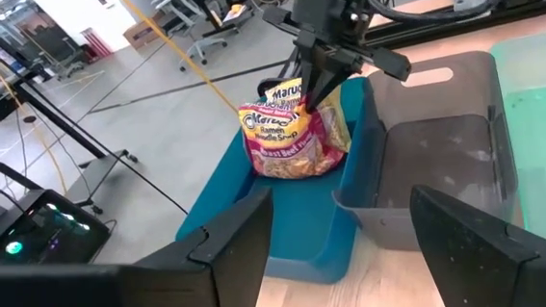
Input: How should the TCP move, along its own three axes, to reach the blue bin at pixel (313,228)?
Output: Left 0.3 in; down 6.2 in; forward 7.9 in.
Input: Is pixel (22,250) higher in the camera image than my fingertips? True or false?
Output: False.
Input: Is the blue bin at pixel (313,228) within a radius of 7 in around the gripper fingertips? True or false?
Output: False.
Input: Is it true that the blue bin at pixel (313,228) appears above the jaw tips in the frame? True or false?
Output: False.
